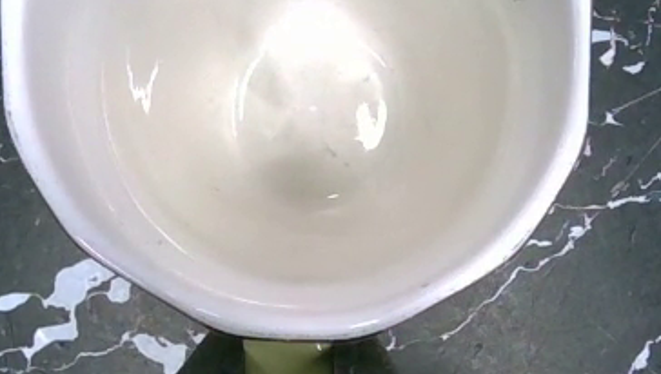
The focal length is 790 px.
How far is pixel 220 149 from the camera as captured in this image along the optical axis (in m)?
0.118

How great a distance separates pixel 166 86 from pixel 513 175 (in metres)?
0.052

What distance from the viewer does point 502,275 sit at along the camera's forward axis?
231mm

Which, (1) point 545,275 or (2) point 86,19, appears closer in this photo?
(2) point 86,19

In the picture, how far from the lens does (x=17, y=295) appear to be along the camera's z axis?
230mm

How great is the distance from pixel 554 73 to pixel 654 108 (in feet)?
0.439

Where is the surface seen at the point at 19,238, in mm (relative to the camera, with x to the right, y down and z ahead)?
(-91, 15, 230)

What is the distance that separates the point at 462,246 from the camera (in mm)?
114

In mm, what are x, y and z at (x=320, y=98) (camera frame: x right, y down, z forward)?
(-1, -13, 119)

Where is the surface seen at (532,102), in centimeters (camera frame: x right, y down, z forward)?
(2.9, -1.2, 11.4)

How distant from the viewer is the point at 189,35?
117 mm

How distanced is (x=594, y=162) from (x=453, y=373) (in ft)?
0.245

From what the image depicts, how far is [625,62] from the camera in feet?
0.755

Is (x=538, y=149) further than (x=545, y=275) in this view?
No

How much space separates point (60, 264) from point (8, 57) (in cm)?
13.5

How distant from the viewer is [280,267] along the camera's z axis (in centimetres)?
11.5

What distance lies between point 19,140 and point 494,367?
166 mm

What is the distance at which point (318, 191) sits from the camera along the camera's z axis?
0.118 meters

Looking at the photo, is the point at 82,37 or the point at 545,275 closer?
the point at 82,37

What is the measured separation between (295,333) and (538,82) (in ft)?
0.164

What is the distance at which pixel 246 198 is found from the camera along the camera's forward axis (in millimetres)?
118
